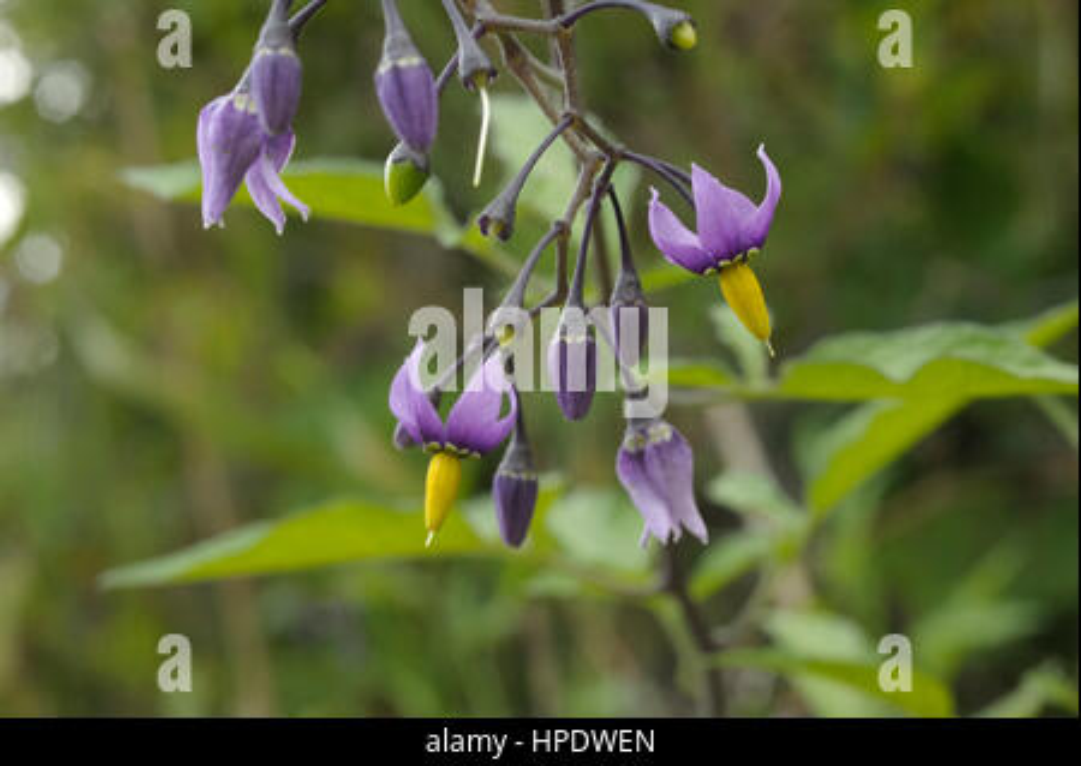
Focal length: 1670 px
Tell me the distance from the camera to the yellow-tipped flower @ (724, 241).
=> It's 10.6 centimetres away.
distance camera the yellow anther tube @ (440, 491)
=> 11.1 centimetres or so.
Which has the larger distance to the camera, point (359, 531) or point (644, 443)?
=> The more distant is point (359, 531).
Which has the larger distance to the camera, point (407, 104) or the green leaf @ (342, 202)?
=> Looks like the green leaf @ (342, 202).
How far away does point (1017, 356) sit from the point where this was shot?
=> That's 12.1 centimetres.
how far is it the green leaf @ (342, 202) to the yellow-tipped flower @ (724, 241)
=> Looks like 4.2 centimetres.
